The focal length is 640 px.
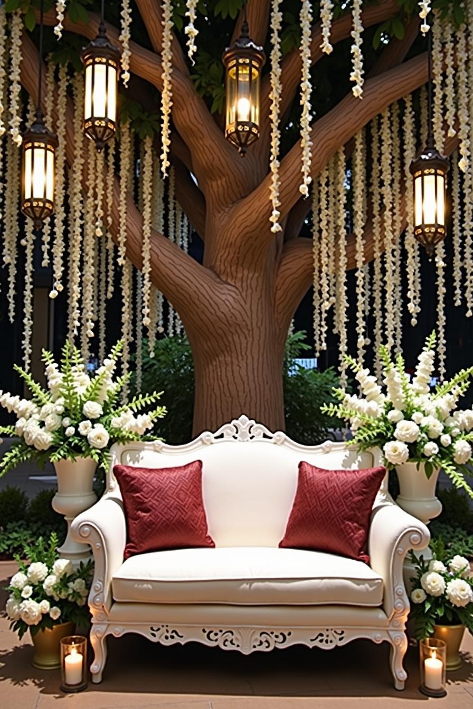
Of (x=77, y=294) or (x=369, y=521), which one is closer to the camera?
(x=369, y=521)

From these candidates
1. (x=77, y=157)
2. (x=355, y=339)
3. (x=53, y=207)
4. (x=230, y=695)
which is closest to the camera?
(x=230, y=695)

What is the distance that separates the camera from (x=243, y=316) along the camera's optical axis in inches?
151

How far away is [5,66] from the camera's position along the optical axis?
376cm

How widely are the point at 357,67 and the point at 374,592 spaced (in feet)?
7.75

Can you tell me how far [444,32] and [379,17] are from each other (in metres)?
0.39

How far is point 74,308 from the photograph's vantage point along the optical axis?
3.95 metres

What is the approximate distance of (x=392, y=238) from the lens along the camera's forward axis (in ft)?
12.9

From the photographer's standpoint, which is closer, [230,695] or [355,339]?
[230,695]

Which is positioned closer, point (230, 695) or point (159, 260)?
point (230, 695)

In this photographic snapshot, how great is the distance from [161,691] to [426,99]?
3.53 m

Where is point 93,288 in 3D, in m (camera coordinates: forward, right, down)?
(4.16, -0.92, -0.43)

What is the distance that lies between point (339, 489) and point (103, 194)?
2.38 m

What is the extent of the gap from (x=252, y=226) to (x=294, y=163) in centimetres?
42

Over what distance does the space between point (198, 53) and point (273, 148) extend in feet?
3.25

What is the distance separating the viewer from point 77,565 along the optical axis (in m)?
2.59

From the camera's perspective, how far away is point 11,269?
4109 millimetres

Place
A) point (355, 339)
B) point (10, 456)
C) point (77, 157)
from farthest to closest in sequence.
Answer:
point (355, 339) → point (77, 157) → point (10, 456)

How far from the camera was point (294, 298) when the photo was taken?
4.14 m

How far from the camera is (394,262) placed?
13.6 ft

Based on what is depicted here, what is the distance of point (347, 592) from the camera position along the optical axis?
2.27 meters

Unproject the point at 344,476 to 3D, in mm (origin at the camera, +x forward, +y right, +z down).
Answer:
(2658, 445, 504)

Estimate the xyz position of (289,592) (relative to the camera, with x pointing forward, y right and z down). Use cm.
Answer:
(228, 19, 84)
